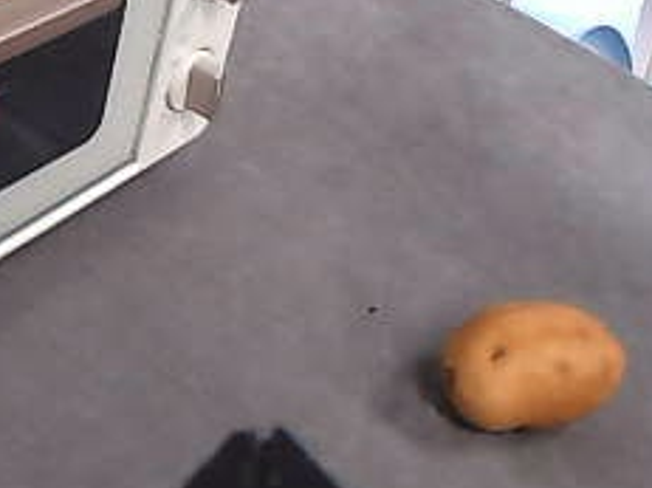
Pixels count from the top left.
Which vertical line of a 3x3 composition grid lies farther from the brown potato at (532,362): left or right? left
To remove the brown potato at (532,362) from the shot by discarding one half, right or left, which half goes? right
